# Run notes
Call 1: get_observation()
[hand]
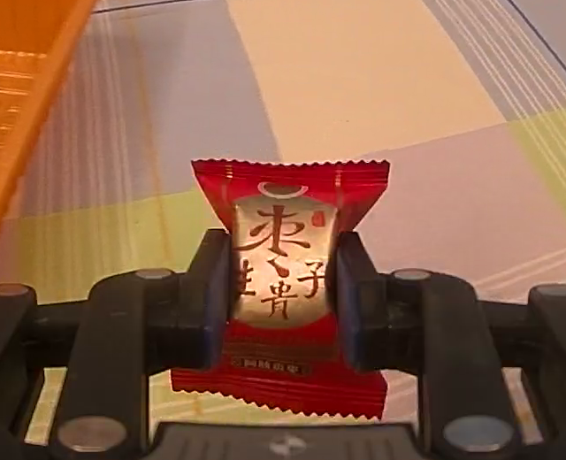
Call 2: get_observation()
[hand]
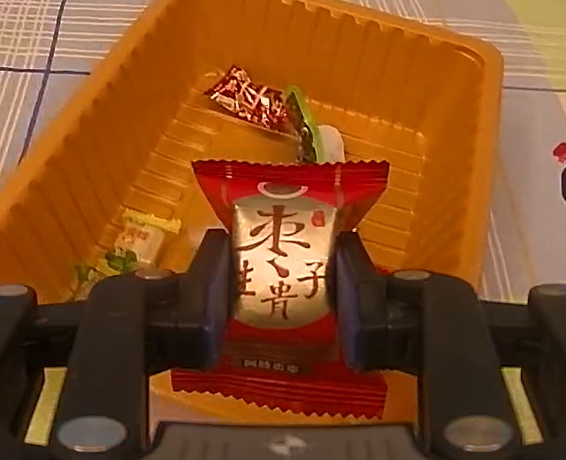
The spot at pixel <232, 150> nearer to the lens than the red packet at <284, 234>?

No.

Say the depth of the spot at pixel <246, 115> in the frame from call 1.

39.1 cm.

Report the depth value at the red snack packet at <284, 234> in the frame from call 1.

Depth: 15.1 cm.

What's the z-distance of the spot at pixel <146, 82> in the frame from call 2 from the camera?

I'd estimate 36.7 cm.

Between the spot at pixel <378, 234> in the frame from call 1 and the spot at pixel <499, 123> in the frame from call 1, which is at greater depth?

The spot at pixel <499, 123> in the frame from call 1 is further away.

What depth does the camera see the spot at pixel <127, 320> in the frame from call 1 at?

9.0 cm from the camera.

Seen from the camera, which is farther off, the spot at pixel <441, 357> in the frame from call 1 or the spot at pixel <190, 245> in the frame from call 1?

The spot at pixel <190, 245> in the frame from call 1 is farther.

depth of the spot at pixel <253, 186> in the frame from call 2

16.0 cm or so.

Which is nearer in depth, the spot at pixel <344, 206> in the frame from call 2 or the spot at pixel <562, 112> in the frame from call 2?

The closer one is the spot at pixel <344, 206> in the frame from call 2.

